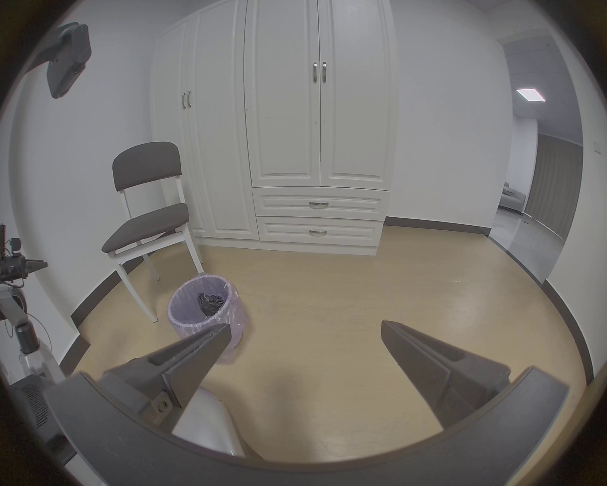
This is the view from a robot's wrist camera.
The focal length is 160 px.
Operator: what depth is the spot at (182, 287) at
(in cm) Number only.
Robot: 50.0
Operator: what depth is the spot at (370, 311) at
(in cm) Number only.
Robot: 67.8
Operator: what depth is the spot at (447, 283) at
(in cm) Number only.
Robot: 77.1
